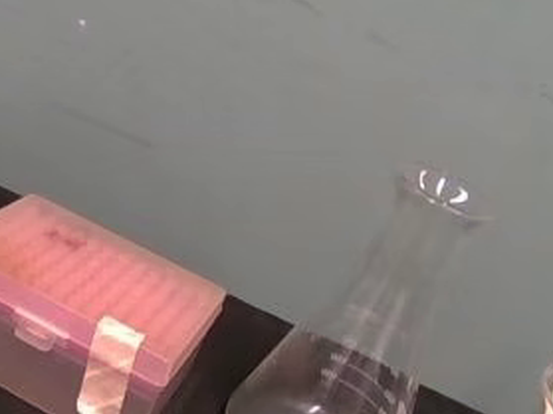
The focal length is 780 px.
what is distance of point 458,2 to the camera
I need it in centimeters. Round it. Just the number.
66

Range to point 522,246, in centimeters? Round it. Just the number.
71

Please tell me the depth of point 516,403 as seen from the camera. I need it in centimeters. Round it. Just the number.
76

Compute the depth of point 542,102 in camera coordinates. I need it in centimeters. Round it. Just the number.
68

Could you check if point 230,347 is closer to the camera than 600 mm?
yes

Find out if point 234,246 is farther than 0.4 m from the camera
yes

